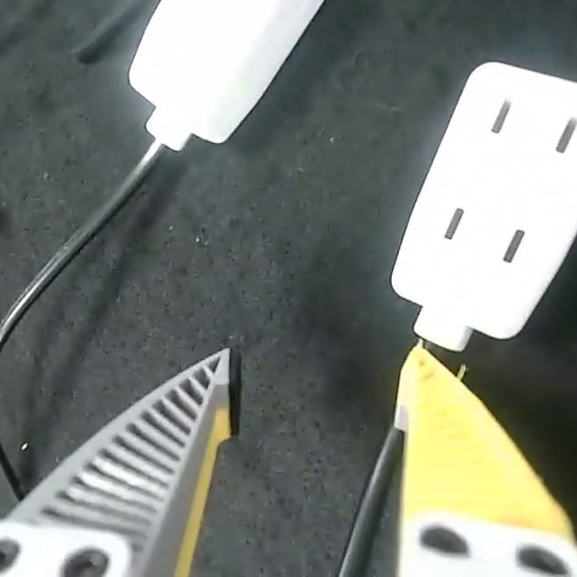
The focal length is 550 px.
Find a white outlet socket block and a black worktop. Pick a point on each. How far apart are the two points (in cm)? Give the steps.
White outlet socket block: pixel (515, 198), depth ≈ 10.5 cm
Black worktop: pixel (287, 241), depth ≈ 14.4 cm
Gap across the image ≈ 4.2 cm
Depth gap = 14.4 − 10.5 = 3.9 cm
Total distance = √(gap across the image² + depth gap²) = √(4.2² + 3.9²) = 5.7 cm
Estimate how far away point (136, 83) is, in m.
0.140
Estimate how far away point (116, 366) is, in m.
0.164
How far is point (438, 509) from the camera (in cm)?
8.1
